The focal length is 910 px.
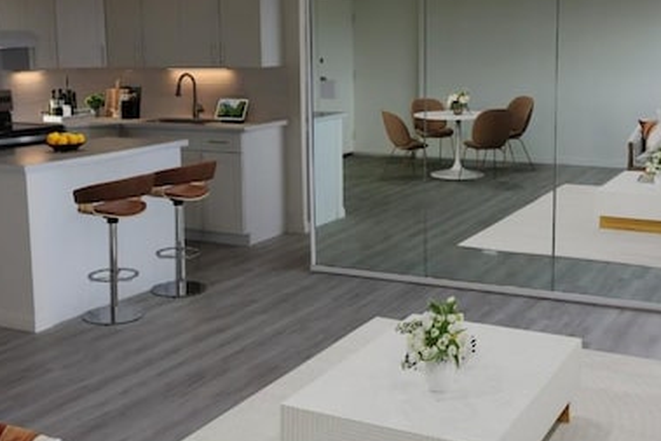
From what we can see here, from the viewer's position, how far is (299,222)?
7905 millimetres

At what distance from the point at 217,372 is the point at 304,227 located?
133 inches

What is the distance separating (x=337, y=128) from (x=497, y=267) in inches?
58.0

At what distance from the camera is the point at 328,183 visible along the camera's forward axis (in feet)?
21.5

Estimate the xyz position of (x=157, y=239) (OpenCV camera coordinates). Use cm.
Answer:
(-119, 13, 626)

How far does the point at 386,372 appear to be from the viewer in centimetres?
366

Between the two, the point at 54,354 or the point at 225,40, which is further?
the point at 225,40

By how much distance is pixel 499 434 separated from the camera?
3092 millimetres

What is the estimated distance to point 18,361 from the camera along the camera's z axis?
4809mm

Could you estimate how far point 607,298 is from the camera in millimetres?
5695

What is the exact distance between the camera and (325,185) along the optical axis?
6570 mm

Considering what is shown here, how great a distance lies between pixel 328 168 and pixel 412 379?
3.09 meters

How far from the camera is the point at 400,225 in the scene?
6.34m

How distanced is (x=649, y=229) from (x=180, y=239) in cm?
299

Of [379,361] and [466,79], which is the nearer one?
[379,361]

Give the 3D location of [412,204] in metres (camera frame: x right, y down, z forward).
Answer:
(0.56, -0.11, 6.28)

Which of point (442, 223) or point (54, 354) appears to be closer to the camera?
point (54, 354)

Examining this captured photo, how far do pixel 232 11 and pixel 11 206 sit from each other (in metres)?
2.95

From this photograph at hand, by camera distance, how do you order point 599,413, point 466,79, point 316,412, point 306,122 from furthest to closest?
point 306,122 → point 466,79 → point 599,413 → point 316,412

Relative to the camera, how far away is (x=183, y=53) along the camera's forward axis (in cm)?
780

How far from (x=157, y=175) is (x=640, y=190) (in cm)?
294

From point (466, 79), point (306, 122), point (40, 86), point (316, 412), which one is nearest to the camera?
point (316, 412)

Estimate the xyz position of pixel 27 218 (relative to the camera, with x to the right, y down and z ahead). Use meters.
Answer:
(-1.75, -0.01, 5.20)
